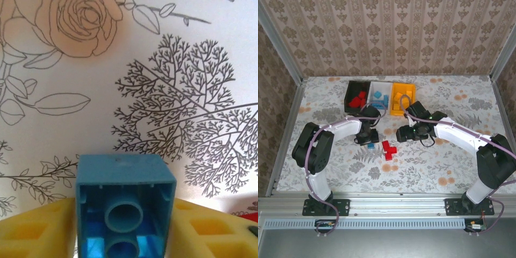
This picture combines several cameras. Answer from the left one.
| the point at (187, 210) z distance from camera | 0.077 metres. |
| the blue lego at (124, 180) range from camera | 0.069 metres. |
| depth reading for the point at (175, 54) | 0.078 metres. |
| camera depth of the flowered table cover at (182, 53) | 0.078 metres. |
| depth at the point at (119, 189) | 0.072 metres. |
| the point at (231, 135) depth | 0.093 metres. |
